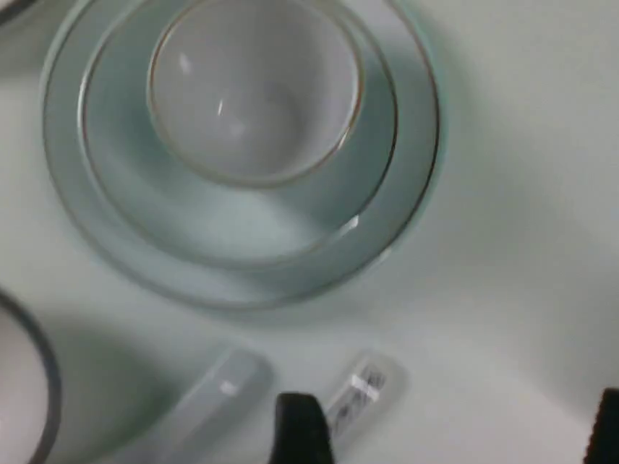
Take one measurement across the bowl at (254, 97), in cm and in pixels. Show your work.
Real span: about 9.8 cm
Edges: (147, 93), (361, 93)
Span in the image = 361 - 147 = 214 px
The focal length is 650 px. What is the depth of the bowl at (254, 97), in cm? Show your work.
Depth = focal length * real span / span in the image = 650 * 9.8 / 214 = 29.8 cm
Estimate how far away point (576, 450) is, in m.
0.310
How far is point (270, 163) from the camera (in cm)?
30.6
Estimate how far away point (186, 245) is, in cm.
30.1
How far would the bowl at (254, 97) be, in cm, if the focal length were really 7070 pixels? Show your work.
Depth = focal length * real span / span in the image = 7070 * 9.8 / 214 = 323.8 cm
